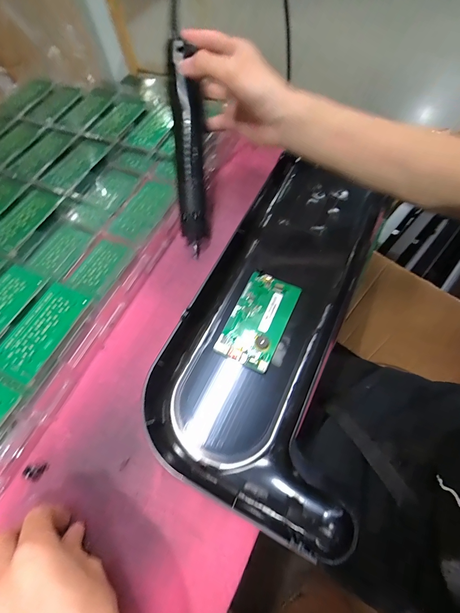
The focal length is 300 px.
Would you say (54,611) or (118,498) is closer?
(54,611)

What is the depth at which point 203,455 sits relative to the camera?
27.5cm

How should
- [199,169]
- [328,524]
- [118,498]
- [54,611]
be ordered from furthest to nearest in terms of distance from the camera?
[199,169] → [118,498] → [328,524] → [54,611]

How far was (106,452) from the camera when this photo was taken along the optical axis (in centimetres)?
29.2

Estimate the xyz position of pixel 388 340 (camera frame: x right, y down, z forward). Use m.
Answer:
(0.359, 0.077, 0.671)

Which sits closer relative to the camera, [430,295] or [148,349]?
[148,349]

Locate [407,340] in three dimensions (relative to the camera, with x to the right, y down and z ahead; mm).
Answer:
(389, 75, 651)

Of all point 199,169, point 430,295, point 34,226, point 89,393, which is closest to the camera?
point 89,393

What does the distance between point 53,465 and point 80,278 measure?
0.206 meters

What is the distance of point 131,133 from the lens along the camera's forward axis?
18.26 inches

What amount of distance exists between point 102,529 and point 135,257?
0.278m

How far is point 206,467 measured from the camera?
0.268m

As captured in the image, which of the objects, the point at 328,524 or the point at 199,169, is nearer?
the point at 328,524

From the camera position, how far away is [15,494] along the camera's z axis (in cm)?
27.0

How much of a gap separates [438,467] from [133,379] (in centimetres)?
39.0

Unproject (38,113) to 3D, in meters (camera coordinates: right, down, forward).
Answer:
(-0.332, -0.336, 0.517)

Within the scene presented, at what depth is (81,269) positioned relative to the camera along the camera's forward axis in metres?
0.374

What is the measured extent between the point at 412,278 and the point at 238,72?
0.518 metres

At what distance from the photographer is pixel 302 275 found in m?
0.492

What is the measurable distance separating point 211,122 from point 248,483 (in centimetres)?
38.6

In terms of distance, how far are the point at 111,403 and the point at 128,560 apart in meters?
0.133

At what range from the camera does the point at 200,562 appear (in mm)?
248

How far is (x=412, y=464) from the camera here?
1.259 feet
